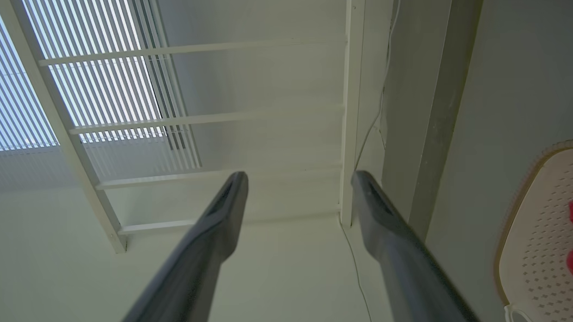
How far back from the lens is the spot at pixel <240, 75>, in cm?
Estimated at 93.0 cm.

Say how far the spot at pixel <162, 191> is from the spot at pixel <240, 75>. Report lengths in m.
Best guess: 0.522 m.

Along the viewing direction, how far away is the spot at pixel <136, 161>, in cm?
Close to 103.2 cm.

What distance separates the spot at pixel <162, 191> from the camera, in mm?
1015 mm, roughly.

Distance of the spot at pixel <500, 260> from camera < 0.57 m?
yes

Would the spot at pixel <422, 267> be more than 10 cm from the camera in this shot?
no

